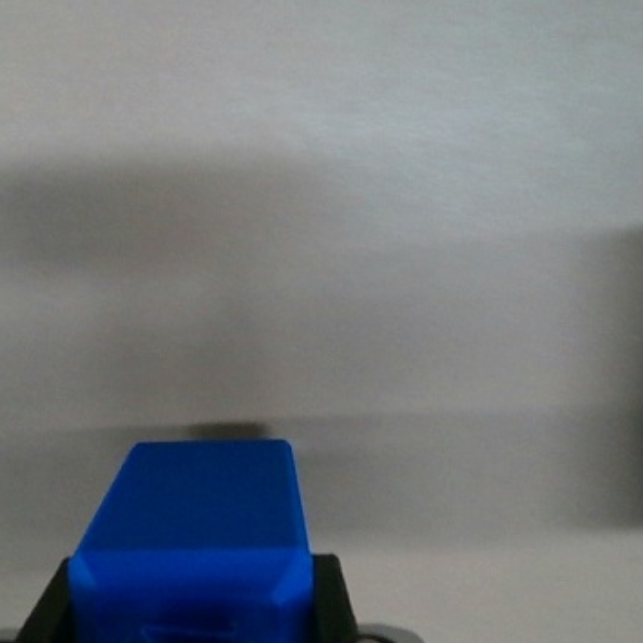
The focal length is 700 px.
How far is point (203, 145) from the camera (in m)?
0.198
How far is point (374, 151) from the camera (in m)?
0.198
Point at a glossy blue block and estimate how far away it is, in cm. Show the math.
Location: (191, 571)
Edge pixels: (75, 606), (311, 601)
Size in pixels = √((311 − 75)² + (606 − 601)²) = 236 px
True size ≈ 4.2 cm
Depth = focal length × true size / size in pixels = 700 × 4.2 / 236 = 12.5 cm
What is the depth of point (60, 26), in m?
0.192
